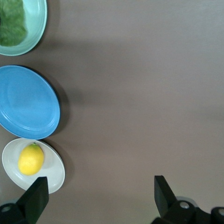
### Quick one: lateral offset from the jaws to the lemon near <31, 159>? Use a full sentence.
Seen from the wrist camera, the lemon near <31, 159> is offset from the fingertips by 8.1 inches to the left.

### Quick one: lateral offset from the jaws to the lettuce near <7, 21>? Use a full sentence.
Seen from the wrist camera, the lettuce near <7, 21> is offset from the fingertips by 8.2 inches to the left.

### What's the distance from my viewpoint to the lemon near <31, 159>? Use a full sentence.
Judging by eye, the lemon near <31, 159> is 19.0 inches from the camera.

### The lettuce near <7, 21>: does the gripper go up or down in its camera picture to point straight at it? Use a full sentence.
In the wrist camera frame, the gripper points at the lettuce near <7, 21> by going up.

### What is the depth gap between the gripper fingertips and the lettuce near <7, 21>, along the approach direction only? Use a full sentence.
Along the tool axis, the lettuce near <7, 21> sits beyond the tool tip by 9.4 inches.

